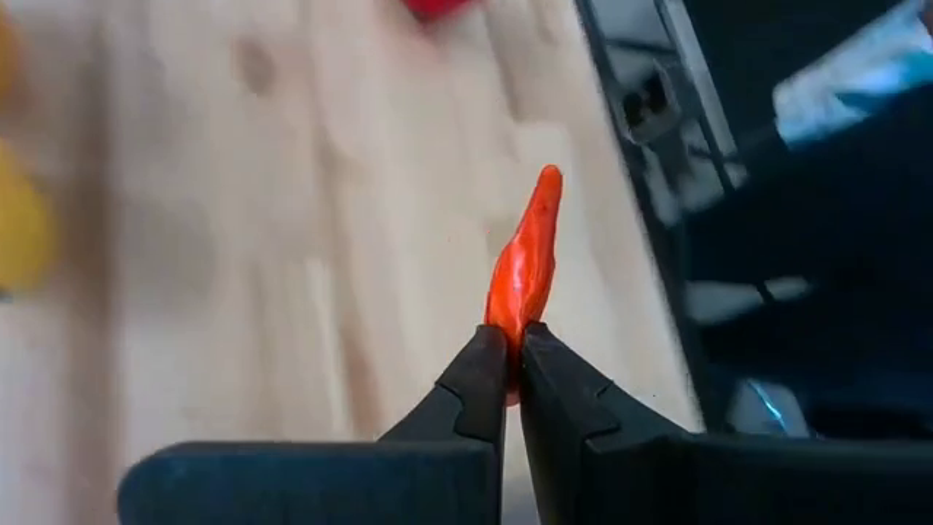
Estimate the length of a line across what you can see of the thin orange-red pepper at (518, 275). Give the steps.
True size ≈ 1.4 cm
Edge pixels: (493, 269), (549, 283)
Apparent size = √((549 - 493)² + (283 - 269)²) = 58 px
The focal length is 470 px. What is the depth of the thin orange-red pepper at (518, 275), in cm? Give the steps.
Distance = focal length · true size / apparent size = 470 · 1.4 / 58 = 11.3 cm
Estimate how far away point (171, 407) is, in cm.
19.1
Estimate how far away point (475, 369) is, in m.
0.080
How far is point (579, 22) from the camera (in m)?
0.383
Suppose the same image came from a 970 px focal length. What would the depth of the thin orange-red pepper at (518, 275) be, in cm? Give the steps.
Distance = focal length · true size / apparent size = 970 · 1.4 / 58 = 23.4 cm
